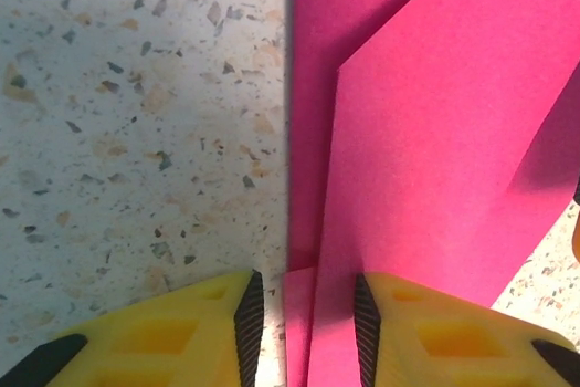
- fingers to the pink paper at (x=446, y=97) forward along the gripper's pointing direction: 25 mm
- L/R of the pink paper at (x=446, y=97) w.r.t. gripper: right
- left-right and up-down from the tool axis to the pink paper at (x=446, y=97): 31 mm to the right, 35 mm up
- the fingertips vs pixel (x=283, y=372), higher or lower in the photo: higher
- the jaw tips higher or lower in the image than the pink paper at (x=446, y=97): lower
